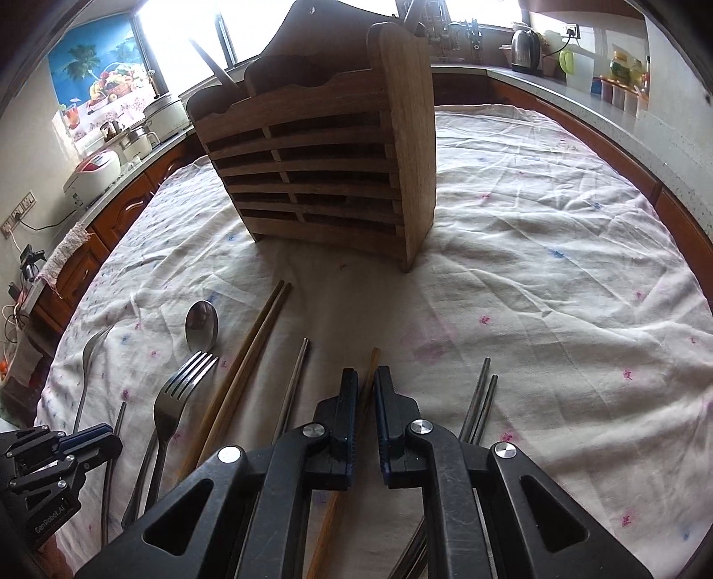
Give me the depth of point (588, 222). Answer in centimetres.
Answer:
16.0
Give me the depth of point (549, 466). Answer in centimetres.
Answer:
8.2
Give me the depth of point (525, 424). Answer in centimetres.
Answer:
9.8
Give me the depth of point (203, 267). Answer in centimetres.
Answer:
21.1
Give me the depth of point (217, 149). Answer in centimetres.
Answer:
14.8
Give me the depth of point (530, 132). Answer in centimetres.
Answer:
27.8
